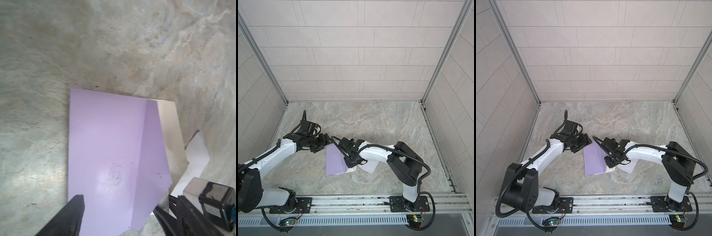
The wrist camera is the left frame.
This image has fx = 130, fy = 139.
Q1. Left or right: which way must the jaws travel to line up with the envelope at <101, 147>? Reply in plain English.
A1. Relative to the end effector, the envelope at <101, 147> falls on the left.

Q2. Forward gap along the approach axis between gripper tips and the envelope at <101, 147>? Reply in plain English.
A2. Projected onto the approach axis, the distance from the fingertips to the envelope at <101, 147> comes to 8.6 centimeters.

